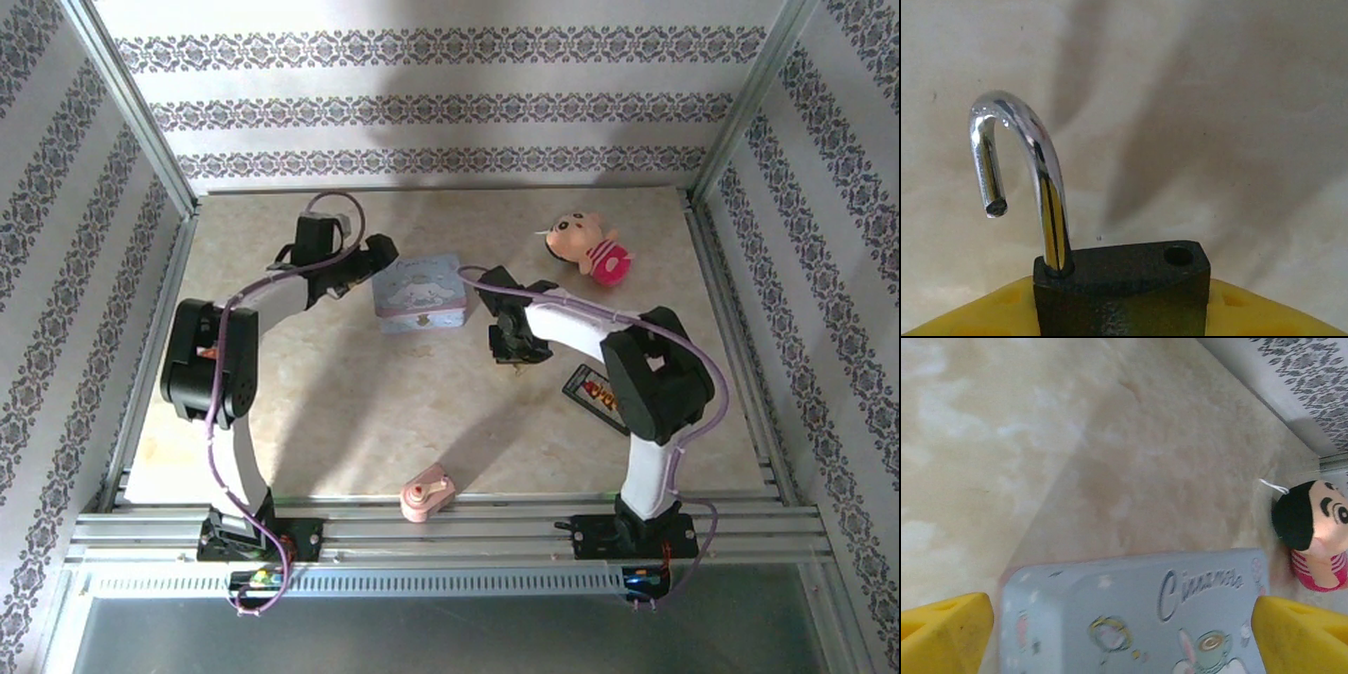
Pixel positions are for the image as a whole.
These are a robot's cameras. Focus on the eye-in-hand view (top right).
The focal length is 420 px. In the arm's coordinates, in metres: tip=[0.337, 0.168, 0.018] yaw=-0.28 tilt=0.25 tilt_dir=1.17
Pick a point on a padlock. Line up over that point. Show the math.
Padlock: at (1122, 322)
Where the gripper would land: (1108, 304)
Error right in the image: about 0.001 m
Error up in the image: about 0.010 m, ignoring height (the point only appears below the landing spot because of the viewpoint)
Image right, in the arm's axes = (cos(yaw), sin(yaw)) = (cos(-0.28), sin(-0.28)) = (0.961, -0.276)
Image up, in the arm's axes = (-sin(yaw), cos(yaw)) = (0.276, 0.961)
Move = error right * image right + error up * image up = 0.001 * (0.961, -0.276) + 0.010 * (0.276, 0.961) = (0.004, 0.009) m
Goal = tip + move = (0.337, 0.168) + (0.004, 0.009) = (0.341, 0.177) m
Length of the move = sqrt(0.004^2 + 0.009^2) = 0.010 m
Lined up before moving (within 0.02 m)? 0.010 < 0.02, so yes
